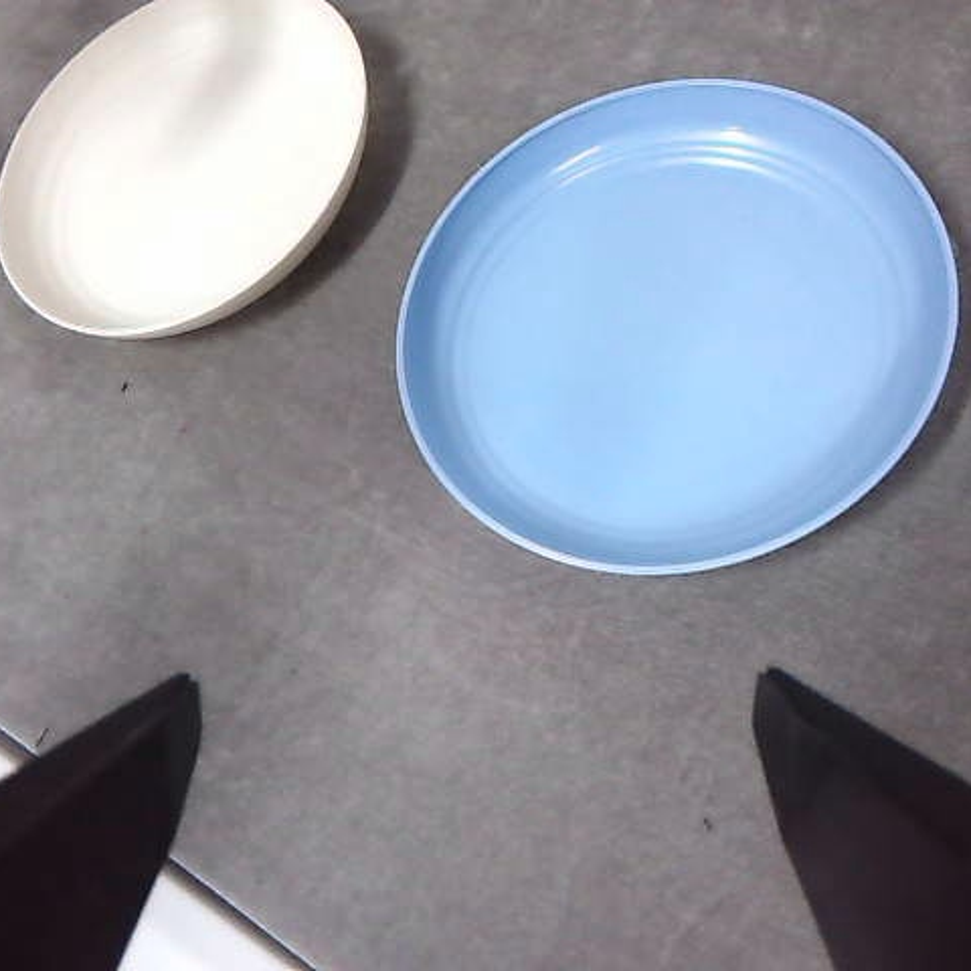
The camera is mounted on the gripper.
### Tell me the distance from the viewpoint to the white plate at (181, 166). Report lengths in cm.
45.6 cm.

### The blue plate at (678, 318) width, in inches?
7.8 in.

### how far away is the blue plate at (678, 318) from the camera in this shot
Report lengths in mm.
350 mm.

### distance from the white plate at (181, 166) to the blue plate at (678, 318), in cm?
26.6 cm.

